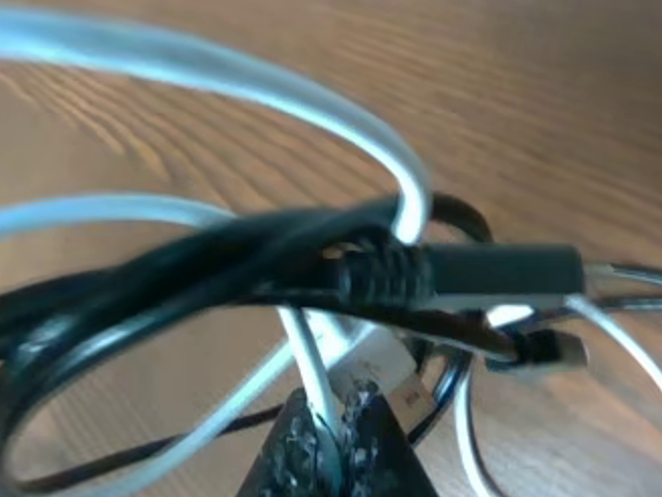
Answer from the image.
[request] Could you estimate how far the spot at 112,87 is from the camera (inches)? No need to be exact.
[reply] Depth: 20 inches.
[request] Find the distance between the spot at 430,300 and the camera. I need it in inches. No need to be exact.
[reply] Close to 4 inches.
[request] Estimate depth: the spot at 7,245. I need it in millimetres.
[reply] It's about 534 millimetres away.
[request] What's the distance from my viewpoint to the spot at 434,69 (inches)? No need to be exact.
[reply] 13 inches, roughly.
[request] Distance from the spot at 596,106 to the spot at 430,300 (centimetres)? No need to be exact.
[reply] The distance is about 23 centimetres.
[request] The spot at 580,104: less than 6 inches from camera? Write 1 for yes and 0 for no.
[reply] 0
